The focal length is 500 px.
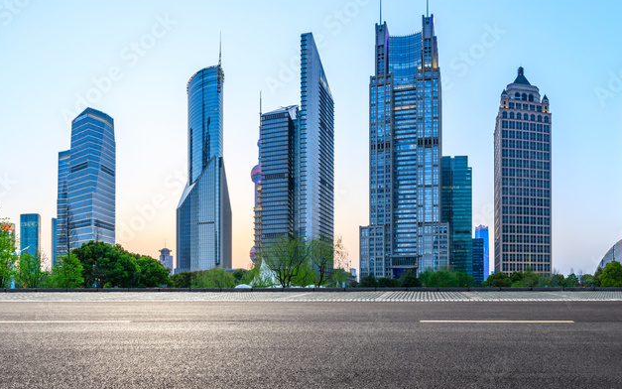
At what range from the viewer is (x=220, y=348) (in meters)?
6.56

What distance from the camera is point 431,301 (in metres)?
14.2

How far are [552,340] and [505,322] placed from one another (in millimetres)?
2043

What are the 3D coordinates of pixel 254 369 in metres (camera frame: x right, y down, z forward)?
(-0.57, 1.86, 5.30)

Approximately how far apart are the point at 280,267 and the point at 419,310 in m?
51.1

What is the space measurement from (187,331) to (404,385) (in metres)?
4.65

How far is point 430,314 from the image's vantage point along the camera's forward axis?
33.6ft

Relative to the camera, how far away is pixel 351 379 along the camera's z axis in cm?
475

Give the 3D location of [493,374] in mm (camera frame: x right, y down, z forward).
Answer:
(1833, 1815, 4721)

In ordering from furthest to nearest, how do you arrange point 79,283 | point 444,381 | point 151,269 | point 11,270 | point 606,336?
1. point 151,269
2. point 79,283
3. point 11,270
4. point 606,336
5. point 444,381

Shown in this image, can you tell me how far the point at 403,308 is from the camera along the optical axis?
466 inches

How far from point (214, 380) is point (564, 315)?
769 centimetres

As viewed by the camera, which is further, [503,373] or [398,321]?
[398,321]

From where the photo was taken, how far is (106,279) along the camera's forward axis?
65.9 metres

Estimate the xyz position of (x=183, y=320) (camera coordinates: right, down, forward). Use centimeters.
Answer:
(-242, 246, 999)

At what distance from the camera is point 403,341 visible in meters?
6.71

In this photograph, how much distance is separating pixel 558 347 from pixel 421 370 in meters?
2.24

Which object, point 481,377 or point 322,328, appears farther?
point 322,328

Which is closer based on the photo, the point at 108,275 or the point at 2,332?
the point at 2,332

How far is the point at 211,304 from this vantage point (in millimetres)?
14517

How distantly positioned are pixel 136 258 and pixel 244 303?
6851cm

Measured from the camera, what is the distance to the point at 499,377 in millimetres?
4597

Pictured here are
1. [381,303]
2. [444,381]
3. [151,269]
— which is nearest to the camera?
[444,381]
